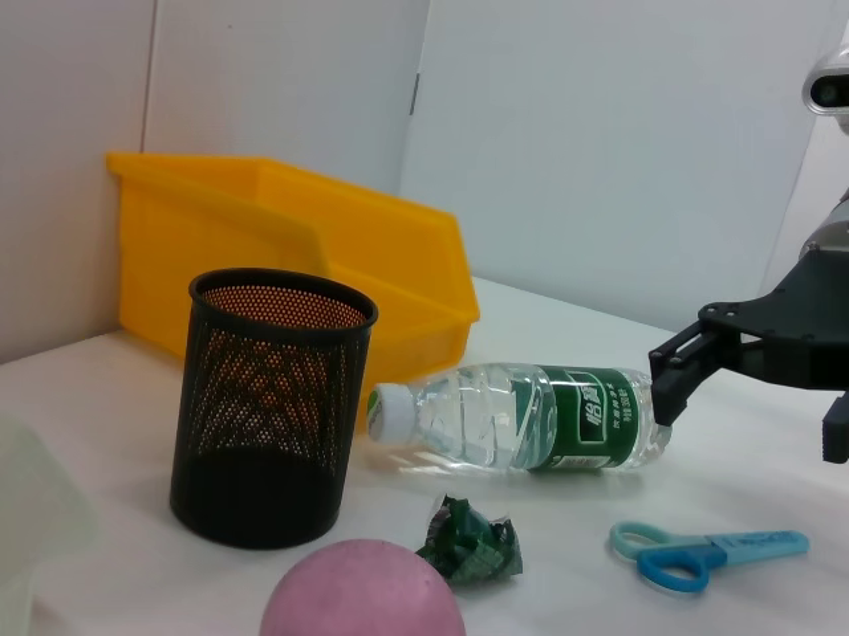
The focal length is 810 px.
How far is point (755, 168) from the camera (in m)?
0.791
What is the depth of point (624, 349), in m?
0.741
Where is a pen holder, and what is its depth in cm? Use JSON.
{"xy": [279, 338], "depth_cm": 32.6}
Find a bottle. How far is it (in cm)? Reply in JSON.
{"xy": [494, 416], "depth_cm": 44.3}
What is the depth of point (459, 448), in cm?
44.2
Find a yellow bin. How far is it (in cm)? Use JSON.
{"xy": [199, 215], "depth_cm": 48.6}
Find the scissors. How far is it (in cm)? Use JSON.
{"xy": [697, 555], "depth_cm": 39.9}
